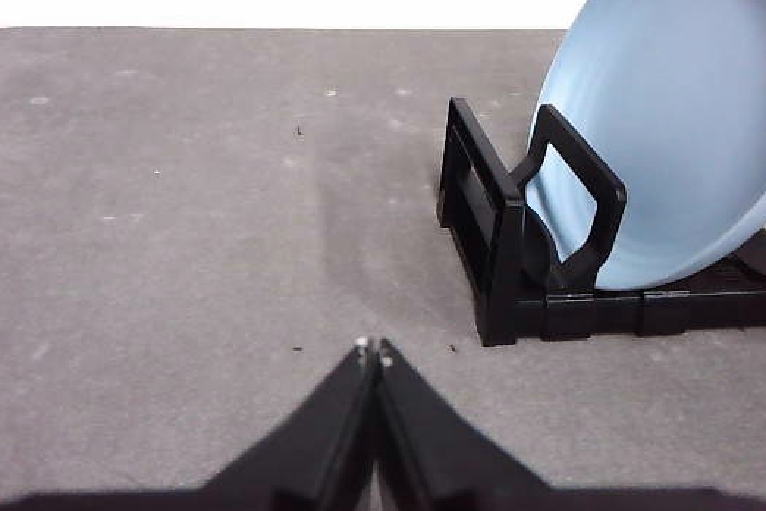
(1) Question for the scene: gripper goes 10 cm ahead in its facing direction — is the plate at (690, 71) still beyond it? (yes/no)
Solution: yes
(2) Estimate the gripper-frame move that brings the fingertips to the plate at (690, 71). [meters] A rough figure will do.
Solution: right by 0.16; up by 0.03; forward by 0.23
